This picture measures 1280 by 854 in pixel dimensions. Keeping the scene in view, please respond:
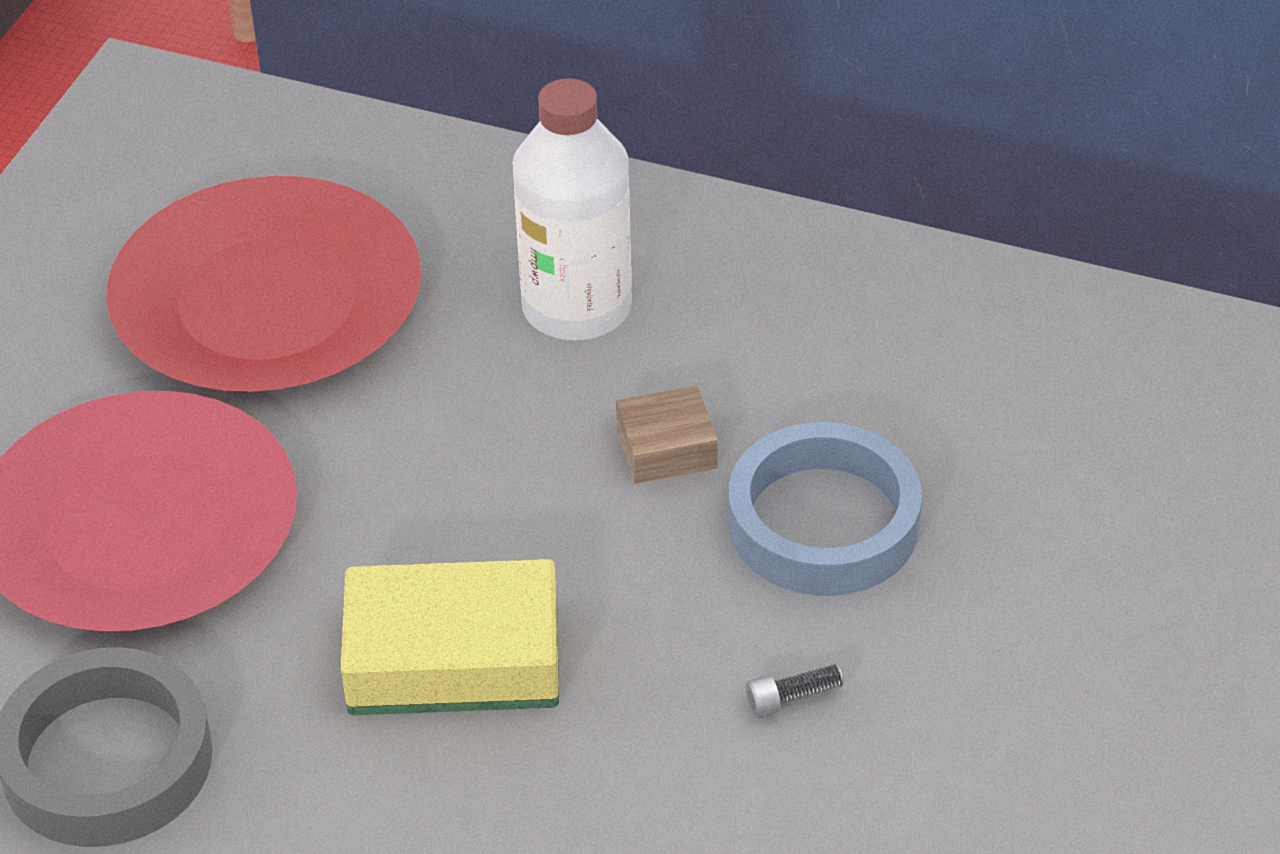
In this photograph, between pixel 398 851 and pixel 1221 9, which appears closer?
pixel 398 851

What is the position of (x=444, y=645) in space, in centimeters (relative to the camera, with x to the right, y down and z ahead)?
(-9.3, 10.4, 133.9)

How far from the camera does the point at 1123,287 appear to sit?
1554 millimetres

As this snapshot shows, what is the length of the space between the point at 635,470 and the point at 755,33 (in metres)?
0.443

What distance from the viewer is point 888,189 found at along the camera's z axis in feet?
6.046

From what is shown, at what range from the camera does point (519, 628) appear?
1.345 m

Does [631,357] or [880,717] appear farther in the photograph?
[631,357]

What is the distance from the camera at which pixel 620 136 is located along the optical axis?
1895 mm

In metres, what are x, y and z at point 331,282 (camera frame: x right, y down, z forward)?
(-0.172, -0.080, 1.561)

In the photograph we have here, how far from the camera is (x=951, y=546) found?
142.4 cm

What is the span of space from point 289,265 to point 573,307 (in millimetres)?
172

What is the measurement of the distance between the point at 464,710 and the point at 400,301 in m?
0.276

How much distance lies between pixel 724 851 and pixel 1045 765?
6.30 inches

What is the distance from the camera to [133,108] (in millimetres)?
1675

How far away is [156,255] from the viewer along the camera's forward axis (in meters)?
1.566

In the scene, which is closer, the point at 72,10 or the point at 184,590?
the point at 184,590

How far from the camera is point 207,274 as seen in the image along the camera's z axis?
1.567 metres
